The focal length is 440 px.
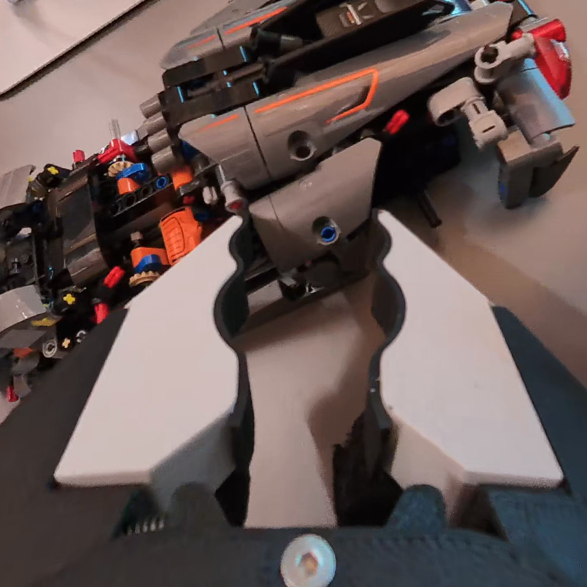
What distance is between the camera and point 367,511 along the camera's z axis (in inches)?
6.03

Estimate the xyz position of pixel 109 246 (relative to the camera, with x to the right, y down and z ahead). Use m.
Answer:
(-0.073, -0.020, 0.177)

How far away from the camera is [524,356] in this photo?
80 mm

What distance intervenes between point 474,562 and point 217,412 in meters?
0.04

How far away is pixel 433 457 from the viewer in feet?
0.22

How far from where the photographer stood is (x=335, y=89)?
127mm

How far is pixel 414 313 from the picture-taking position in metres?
0.09

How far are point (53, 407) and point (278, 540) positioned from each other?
0.04 m

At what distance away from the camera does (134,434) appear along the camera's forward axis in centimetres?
7.0

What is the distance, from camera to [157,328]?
0.293 ft

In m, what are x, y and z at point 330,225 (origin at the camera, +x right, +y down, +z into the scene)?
(0.012, -0.022, 0.137)

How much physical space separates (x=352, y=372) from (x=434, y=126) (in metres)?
0.09

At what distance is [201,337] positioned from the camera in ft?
0.29

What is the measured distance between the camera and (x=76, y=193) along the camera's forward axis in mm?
181

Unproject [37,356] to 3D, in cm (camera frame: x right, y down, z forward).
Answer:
(-11.4, 2.7, 20.3)
